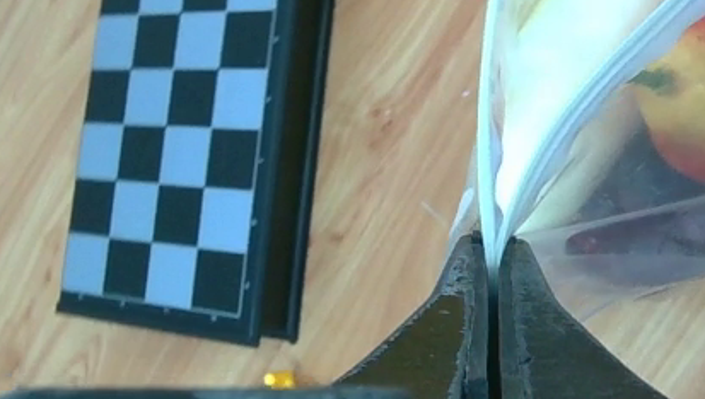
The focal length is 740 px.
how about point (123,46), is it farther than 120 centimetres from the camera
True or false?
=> false
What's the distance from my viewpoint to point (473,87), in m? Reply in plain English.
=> Point (473,87) appears at a camera distance of 0.41 metres.
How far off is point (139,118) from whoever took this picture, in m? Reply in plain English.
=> Looking through the camera, point (139,118) is about 0.49 metres away.
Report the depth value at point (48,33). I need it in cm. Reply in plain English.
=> Looking through the camera, point (48,33) is about 61 centimetres away.
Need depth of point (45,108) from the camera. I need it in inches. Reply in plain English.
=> From the viewpoint of this photo, point (45,108) is 24 inches away.
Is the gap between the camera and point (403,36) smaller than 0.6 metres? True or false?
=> true
